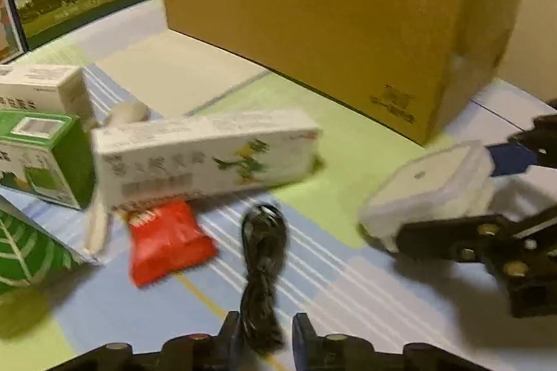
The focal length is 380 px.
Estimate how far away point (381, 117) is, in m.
0.269
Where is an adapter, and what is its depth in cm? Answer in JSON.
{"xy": [428, 189], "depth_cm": 15.8}
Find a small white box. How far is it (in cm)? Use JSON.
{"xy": [31, 86], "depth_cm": 19.8}
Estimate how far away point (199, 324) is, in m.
0.177
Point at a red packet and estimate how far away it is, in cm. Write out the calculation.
Position in the image: (167, 244)
Edge pixels: (130, 253), (199, 226)
Size in pixels = sqrt((199 - 130)^2 + (253 - 226)^2) = 74 px
Real size ≈ 3.9 cm
Depth = focal length * real size / size in pixels = 380 * 3.9 / 74 = 20.0 cm
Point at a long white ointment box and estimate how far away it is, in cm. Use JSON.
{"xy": [207, 159], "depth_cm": 18.7}
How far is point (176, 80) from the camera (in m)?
0.318
